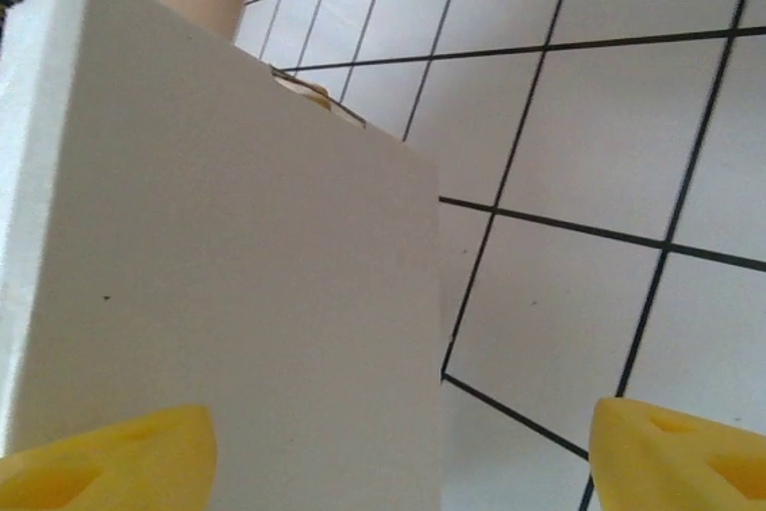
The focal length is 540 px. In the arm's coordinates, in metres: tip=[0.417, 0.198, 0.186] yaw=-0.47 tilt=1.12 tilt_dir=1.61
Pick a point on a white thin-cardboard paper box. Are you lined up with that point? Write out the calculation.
White thin-cardboard paper box: at (193, 237)
Where the gripper would land if lowered vertically: (717, 454)
Offset right in the picture ≈ -0.034 m
Offset up in the picture ≈ 0.040 m
Picture right, in the arm's axes = (cos(yaw), sin(yaw)) = (cos(-0.47), sin(-0.47)) = (0.892, -0.453)
Picture up, in the arm's axes = (-sin(yaw), cos(yaw)) = (0.453, 0.892)
Move = offset right × picture right + offset up × picture up = -0.034 × (0.892, -0.453) + 0.040 × (0.453, 0.892) = (-0.012, 0.051) m
Target = tip + move = (0.417, 0.198) + (-0.012, 0.051) = (0.405, 0.249) m
Length of the move = √((-0.012)² + 0.051²) = 0.052 m
Lined up (within 0.02 m)? 0.052 ≥ 0.02, so no
